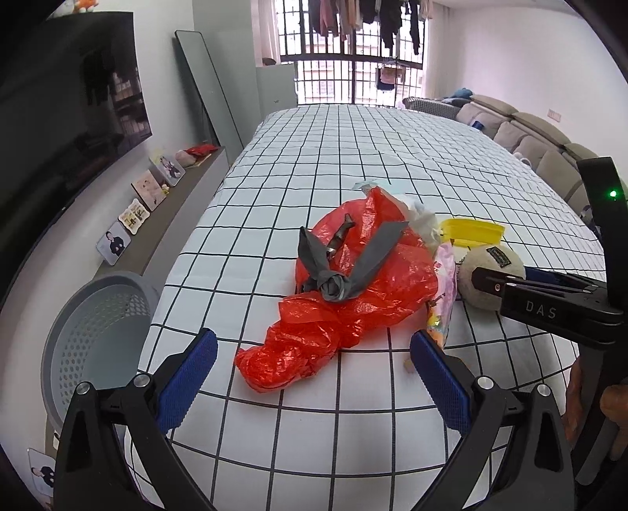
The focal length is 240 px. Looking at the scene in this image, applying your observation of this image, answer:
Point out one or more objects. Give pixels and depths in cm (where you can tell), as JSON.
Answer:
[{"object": "crumpled red plastic bag", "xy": [386, 288], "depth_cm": 15.5}, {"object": "grey perforated basket", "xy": [98, 334]}, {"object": "table", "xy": [353, 157], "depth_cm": 41.6}, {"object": "sofa", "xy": [542, 146]}]

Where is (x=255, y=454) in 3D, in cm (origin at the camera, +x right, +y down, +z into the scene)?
(-3.8, 12.5, 11.8)

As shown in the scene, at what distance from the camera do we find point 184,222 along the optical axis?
107.8cm

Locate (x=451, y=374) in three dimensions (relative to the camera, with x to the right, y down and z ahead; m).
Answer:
(0.050, 0.040, 0.071)

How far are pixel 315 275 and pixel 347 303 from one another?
0.031 metres

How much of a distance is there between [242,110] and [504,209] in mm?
2203

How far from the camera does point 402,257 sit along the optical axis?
0.506 ft

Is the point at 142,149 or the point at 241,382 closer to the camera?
the point at 241,382

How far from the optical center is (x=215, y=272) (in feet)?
0.750

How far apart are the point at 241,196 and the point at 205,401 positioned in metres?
0.271

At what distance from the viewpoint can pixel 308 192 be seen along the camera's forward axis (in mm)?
330

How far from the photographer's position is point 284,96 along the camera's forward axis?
71.02 inches

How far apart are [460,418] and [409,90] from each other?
4.319 metres

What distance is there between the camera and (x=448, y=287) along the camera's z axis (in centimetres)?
17.2

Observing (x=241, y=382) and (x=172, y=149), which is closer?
(x=241, y=382)

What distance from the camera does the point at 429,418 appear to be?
12.8 cm

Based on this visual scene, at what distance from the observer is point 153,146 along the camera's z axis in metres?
1.086

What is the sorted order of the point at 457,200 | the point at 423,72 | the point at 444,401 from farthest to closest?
the point at 423,72, the point at 457,200, the point at 444,401
